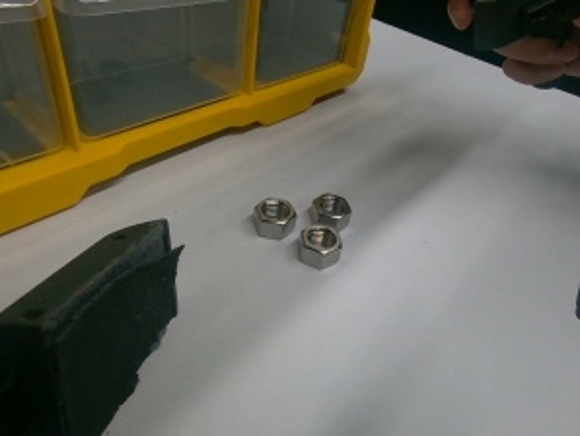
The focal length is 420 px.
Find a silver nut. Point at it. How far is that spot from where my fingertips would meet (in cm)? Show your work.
Where the fingertips would meet: pixel (374, 236), depth ≈ 11.4 cm
Silver nut: pixel (331, 213), depth ≈ 24.7 cm
Ahead = object depth − fingertip depth = 24.7 − 11.4 = 13.3 cm
Right of the fingertips ≈ -1.4 cm
Down from the fingertips ≈ -0.5 cm
Total distance = √(ahead² + right² + down²) = √(13.3² + (-1.4)² + (-0.5)²) = 13.4 cm
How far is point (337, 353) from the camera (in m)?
0.186
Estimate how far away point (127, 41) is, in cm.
21.0
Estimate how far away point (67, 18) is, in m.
0.180
